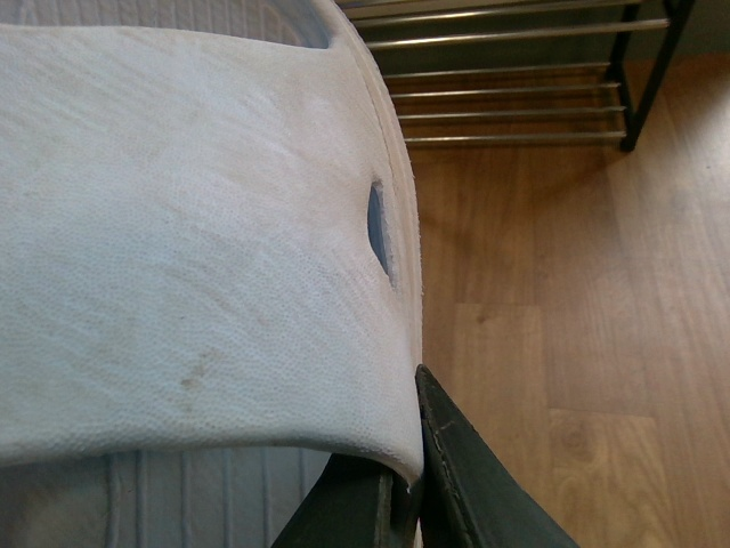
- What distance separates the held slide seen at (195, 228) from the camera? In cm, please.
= 5.9
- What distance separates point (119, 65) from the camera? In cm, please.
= 6.8
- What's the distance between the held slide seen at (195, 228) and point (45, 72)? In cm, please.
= 3.5
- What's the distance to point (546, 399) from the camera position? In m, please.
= 0.494
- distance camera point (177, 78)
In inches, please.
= 2.7
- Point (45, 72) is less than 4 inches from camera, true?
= Yep.
